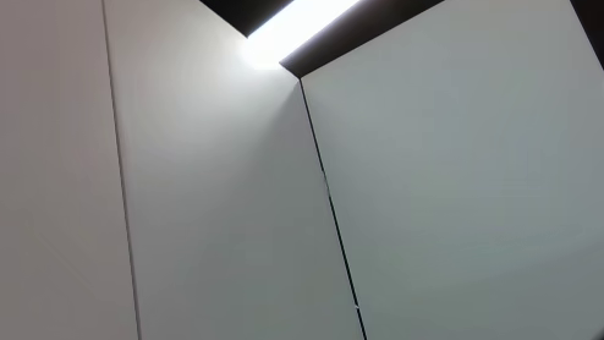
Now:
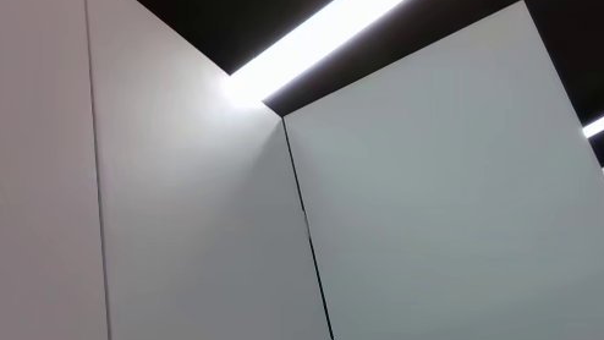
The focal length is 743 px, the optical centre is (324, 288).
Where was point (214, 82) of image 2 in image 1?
[231, 44]
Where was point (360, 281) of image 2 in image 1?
[382, 243]
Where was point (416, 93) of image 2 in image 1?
[436, 49]
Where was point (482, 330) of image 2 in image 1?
[506, 289]
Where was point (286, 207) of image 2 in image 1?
[306, 169]
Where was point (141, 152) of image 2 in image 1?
[161, 116]
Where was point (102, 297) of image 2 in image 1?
[128, 261]
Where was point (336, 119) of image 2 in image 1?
[355, 78]
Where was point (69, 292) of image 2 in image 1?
[96, 257]
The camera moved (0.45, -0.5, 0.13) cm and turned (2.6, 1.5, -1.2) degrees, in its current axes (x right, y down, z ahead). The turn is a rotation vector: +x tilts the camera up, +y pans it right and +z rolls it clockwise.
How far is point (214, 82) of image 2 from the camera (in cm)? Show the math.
Same point in image 1: (231, 44)
Lens distortion: small
With the camera's turn undone = (231, 44) rotated by (-2.6, -1.5, 1.2) degrees = (217, 78)
Parallax in y = 78 - 82 = -4 px, too small to triangulate
Depth by eye ≈ 108.9 cm
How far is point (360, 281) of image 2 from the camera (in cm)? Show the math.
Same point in image 1: (382, 243)
Lens distortion: small
With the camera's turn undone = (382, 243) rotated by (-2.6, -1.5, 1.2) degrees = (363, 278)
Parallax in x = 363 - 360 = 3 px, too small to triangulate
Depth by eye ≈ 109.2 cm
